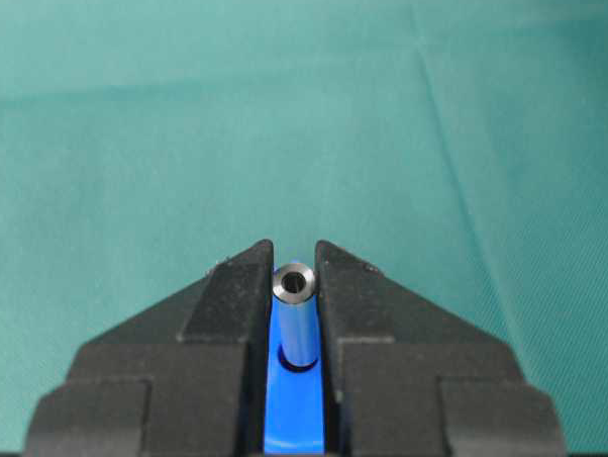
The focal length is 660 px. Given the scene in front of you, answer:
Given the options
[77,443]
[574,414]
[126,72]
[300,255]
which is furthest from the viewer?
[126,72]

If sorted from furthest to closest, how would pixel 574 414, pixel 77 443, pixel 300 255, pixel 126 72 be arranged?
pixel 126 72 > pixel 300 255 > pixel 574 414 > pixel 77 443

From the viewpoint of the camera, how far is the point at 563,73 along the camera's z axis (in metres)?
0.33

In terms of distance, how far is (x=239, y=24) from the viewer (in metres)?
0.34

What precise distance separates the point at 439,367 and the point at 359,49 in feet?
0.88

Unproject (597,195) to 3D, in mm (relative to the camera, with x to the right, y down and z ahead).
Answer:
(129, -14, 291)

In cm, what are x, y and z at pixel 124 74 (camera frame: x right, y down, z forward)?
(-9.0, -7.7, 32.8)

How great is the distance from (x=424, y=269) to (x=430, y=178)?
0.04m

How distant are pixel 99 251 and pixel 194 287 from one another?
176 millimetres

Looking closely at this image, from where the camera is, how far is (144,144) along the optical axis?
30.8cm

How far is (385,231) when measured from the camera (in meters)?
0.28

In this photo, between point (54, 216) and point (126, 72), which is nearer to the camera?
point (54, 216)

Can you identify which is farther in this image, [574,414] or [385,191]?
[385,191]

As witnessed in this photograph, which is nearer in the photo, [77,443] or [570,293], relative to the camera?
[77,443]

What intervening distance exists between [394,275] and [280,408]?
9.1 centimetres

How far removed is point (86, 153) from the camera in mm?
305

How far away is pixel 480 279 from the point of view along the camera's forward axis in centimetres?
27.2

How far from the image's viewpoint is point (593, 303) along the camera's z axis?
266 millimetres

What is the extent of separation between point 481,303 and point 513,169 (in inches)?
2.72

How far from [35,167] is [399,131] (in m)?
0.17

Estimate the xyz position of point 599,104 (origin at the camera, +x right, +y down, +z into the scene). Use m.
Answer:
(0.141, -0.059, 0.316)

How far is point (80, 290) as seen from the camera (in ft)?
0.89

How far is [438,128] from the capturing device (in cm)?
31.0
